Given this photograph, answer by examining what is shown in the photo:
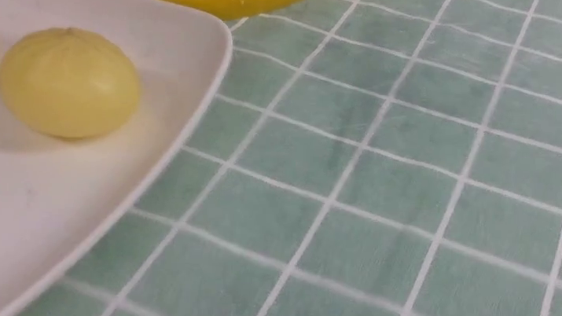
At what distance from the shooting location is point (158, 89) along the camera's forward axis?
0.345 meters

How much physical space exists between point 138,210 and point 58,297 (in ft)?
0.160

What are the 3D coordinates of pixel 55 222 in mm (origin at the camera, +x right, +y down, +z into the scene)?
(-86, 25, 285)

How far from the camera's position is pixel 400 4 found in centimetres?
42.5

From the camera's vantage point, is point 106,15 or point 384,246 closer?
point 384,246

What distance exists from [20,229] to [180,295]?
2.68 inches

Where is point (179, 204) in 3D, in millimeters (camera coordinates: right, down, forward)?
(-41, 19, 299)

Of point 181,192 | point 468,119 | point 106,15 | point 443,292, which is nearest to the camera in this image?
point 443,292

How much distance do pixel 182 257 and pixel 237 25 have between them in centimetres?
16.8

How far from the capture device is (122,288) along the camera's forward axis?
0.875ft

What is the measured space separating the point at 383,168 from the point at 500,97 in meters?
0.086

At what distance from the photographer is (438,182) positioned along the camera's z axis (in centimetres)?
31.0

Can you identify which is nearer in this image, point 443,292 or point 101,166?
point 443,292

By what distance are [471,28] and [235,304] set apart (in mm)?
232

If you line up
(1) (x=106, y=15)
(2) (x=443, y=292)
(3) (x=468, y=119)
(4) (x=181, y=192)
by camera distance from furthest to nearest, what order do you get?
(1) (x=106, y=15) → (3) (x=468, y=119) → (4) (x=181, y=192) → (2) (x=443, y=292)

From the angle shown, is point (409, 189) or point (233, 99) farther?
point (233, 99)

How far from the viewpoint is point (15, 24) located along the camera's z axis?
1.250ft

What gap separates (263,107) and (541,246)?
146 mm

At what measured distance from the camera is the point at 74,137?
306mm

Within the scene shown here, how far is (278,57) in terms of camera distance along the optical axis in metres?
0.380

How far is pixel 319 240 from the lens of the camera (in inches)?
11.21

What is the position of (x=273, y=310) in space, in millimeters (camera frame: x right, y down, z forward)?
(-3, 56, 259)

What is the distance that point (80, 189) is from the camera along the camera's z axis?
0.298 meters
